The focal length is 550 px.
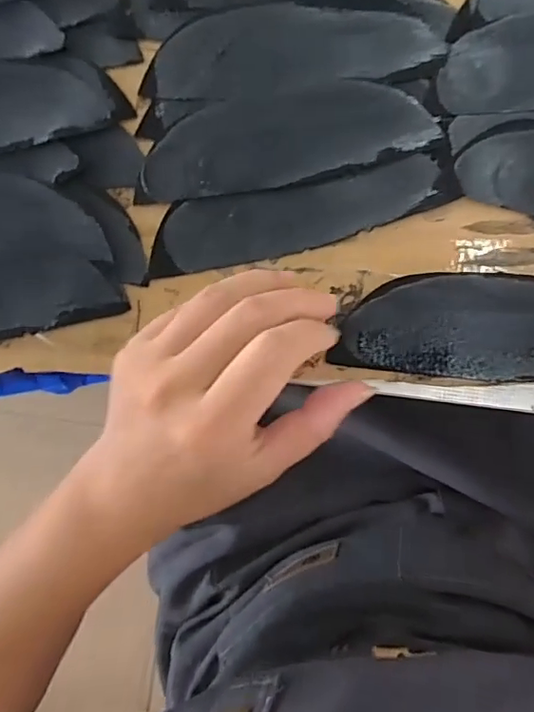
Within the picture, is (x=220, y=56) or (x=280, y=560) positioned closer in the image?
(x=220, y=56)

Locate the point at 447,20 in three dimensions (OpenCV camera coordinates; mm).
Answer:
(87, -163, 249)

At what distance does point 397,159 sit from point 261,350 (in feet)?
0.41

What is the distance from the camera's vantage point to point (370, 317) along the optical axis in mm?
262

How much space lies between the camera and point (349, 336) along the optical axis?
26.4 centimetres

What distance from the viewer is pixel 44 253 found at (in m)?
0.28

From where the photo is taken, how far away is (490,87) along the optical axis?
0.25 metres

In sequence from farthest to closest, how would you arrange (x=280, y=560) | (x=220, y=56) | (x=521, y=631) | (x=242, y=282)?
1. (x=280, y=560)
2. (x=521, y=631)
3. (x=220, y=56)
4. (x=242, y=282)

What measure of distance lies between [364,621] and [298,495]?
111 millimetres

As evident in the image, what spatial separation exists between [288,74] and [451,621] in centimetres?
32.7

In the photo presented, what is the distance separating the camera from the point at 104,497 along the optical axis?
240 millimetres

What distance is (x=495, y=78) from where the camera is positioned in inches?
9.75

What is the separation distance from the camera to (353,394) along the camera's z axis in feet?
0.76

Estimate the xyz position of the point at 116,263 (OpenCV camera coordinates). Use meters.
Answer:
(-0.074, -0.046, 0.277)

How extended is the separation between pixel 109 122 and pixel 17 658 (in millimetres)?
262

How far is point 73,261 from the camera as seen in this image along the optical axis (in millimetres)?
277

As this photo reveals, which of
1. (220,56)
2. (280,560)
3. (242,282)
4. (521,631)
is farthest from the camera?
(280,560)

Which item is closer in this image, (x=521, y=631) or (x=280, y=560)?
(x=521, y=631)

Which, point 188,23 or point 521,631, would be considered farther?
point 521,631

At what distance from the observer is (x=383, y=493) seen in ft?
1.42

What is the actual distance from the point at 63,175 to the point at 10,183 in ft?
0.08

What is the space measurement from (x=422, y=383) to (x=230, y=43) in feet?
0.63

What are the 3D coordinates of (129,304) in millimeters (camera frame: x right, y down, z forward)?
(-67, -26, 278)
